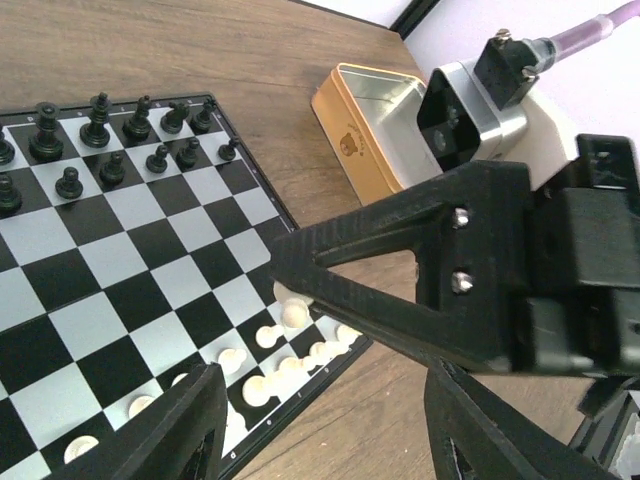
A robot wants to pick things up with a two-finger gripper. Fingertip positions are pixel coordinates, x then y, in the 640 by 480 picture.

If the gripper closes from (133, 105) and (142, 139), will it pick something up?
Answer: Yes

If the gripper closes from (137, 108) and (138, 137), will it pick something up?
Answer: Yes

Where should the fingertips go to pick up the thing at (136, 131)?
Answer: [[134, 98], [144, 148]]

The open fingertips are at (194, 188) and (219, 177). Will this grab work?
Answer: No

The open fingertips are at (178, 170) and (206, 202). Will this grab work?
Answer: No

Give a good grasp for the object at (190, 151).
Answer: [[172, 160], [202, 146]]

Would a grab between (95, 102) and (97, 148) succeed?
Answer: Yes

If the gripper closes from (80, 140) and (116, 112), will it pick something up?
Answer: Yes

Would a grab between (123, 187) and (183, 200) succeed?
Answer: No

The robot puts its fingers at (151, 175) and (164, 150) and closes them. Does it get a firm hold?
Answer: Yes

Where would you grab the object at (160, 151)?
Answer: [[137, 161], [172, 164]]

